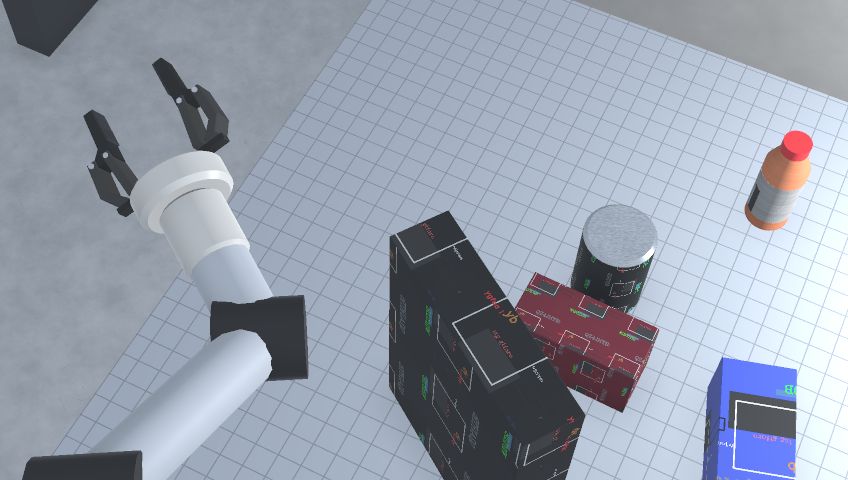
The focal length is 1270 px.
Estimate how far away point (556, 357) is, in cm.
124.6
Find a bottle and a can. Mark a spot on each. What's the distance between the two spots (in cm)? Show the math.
Bottle: pixel (780, 182), depth ≈ 131.8 cm
Can: pixel (615, 256), depth ≈ 123.8 cm
Gap across the image ≈ 19.8 cm
Depth gap = 131.8 − 123.8 = 8.0 cm
Straight-line distance = √(gap across the image² + depth gap²) = √(19.8² + 8.0²) = 21.4 cm
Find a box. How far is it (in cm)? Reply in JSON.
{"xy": [587, 340], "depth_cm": 122.7}
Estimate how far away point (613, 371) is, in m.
1.21
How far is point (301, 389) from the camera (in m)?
1.27
